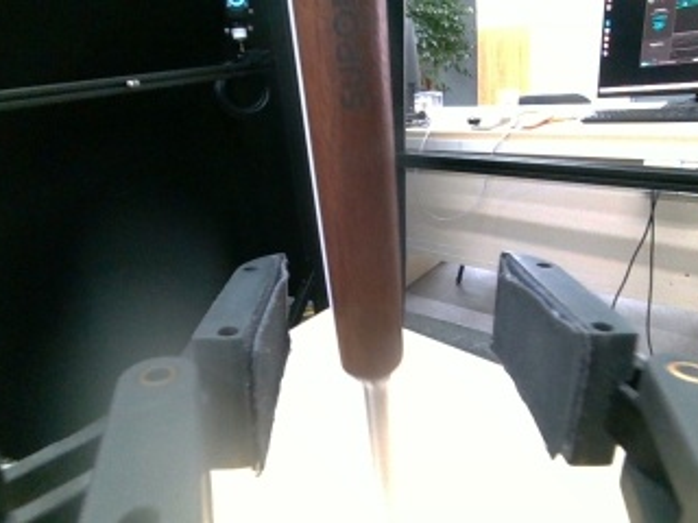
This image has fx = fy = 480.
what is the distance from camera to the spot at (245, 53) minus the distance to the spot at (29, 441)
Give it in centimetres. Number only.
Answer: 25
Camera distance of the spot at (572, 491)? Give it in centimetres. Number only.
Answer: 42
distance camera the spot at (134, 236)
Give it in centimetres. Number only.
Answer: 143
Okay, the spot at (467, 412) versus the spot at (278, 29): which one's closer to the camera?
Answer: spot at (467, 412)
